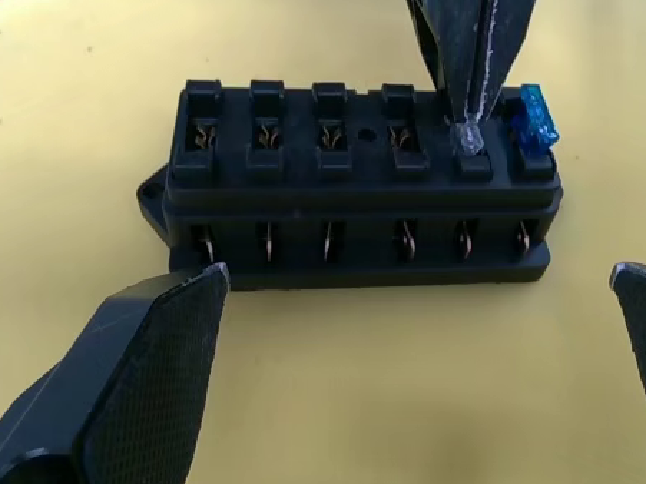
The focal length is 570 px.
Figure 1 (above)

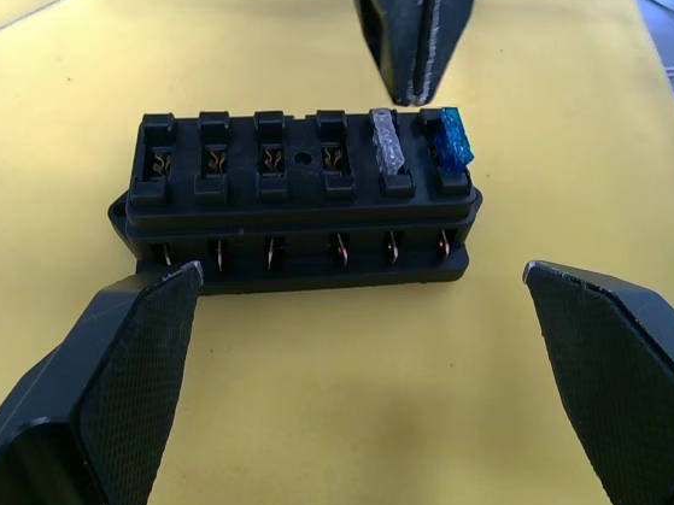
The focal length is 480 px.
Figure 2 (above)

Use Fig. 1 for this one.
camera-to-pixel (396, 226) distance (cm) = 13.5
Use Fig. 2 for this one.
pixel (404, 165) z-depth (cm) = 12.9
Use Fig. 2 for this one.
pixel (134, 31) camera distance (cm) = 20.0
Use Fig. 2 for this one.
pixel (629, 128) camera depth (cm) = 19.1
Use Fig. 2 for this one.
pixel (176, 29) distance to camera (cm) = 20.3
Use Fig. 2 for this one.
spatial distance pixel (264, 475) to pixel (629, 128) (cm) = 18.7
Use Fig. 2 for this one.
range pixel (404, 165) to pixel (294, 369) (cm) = 6.2
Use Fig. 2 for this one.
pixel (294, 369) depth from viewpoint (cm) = 12.8
